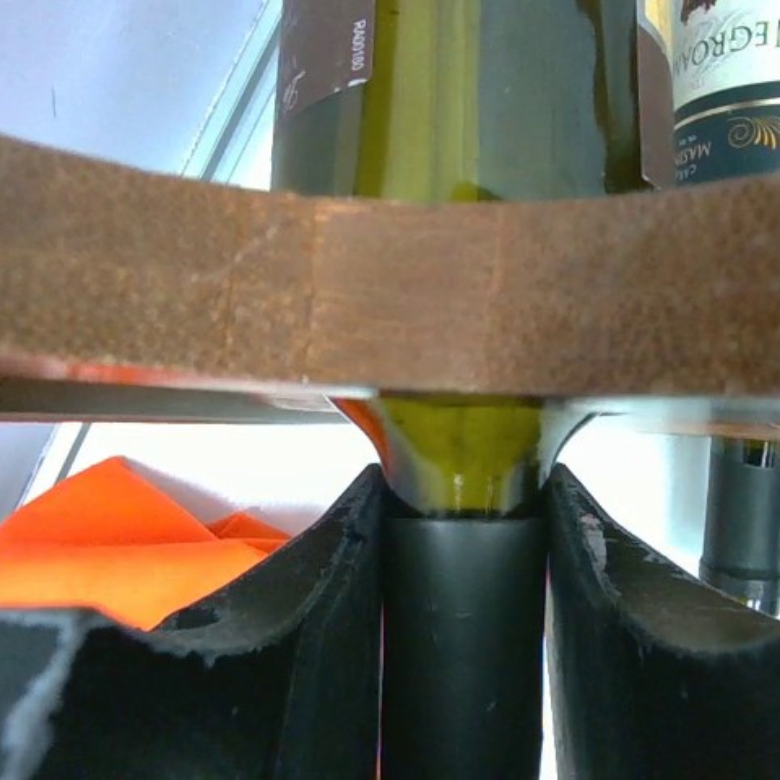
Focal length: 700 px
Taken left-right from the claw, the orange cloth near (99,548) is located 13.6 centimetres to the left.
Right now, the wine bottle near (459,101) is 7.9 centimetres from the gripper tips.
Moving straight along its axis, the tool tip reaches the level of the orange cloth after 3.8 centimetres.
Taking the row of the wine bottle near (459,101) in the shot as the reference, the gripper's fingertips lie below it.
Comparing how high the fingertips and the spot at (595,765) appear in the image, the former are higher.
